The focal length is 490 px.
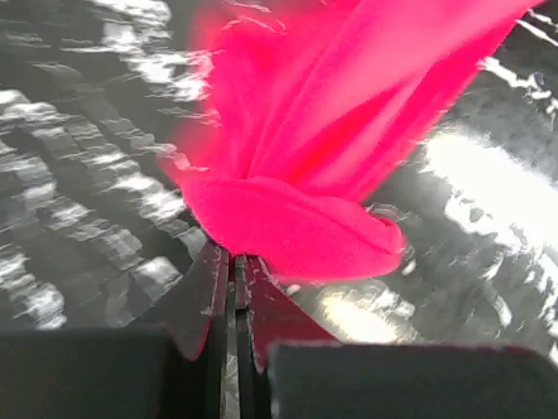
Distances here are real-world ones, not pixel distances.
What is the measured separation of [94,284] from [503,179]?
1.168 ft

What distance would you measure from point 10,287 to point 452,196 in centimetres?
41.3

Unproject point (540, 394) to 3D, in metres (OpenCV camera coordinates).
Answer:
(0.017, 0.012, 0.034)

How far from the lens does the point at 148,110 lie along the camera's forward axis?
0.426m

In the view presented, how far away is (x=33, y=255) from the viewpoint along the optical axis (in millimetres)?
460

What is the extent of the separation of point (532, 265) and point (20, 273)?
0.445 m

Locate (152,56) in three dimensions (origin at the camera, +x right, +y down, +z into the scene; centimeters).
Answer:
(-11.2, -13.6, 42.3)

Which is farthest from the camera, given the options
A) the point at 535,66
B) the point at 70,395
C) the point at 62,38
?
the point at 62,38

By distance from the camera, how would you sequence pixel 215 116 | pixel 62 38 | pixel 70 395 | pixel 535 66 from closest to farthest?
pixel 70 395 < pixel 535 66 < pixel 215 116 < pixel 62 38

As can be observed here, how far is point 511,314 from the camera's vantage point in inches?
14.83

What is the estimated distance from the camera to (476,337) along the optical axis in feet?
1.254

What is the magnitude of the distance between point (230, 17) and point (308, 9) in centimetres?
6.6

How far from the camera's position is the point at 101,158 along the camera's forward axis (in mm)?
438

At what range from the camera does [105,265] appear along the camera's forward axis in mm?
444

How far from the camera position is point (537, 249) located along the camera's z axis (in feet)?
1.214

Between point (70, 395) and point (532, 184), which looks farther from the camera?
point (532, 184)

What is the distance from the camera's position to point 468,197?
1.238ft

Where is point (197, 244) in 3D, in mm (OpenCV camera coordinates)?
(-71, 30, 424)

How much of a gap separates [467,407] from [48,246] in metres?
0.483

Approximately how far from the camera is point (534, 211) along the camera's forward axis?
0.369m

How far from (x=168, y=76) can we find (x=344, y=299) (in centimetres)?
24.0

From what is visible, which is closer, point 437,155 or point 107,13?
point 437,155
